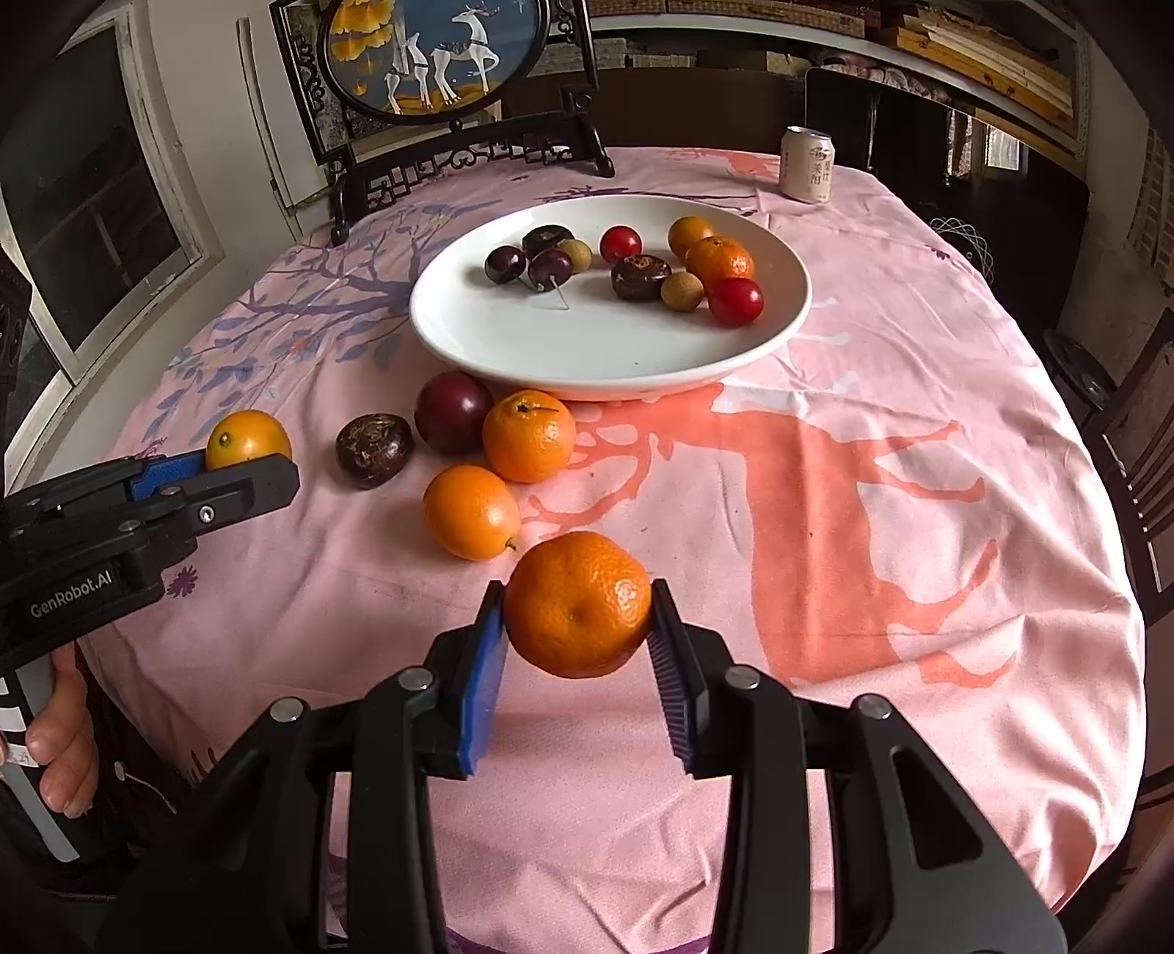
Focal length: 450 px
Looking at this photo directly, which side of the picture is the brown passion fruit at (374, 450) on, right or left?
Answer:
left
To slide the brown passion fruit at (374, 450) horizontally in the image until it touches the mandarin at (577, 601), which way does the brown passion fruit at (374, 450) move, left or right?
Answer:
right
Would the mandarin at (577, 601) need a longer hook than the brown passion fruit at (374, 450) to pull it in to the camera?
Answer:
no
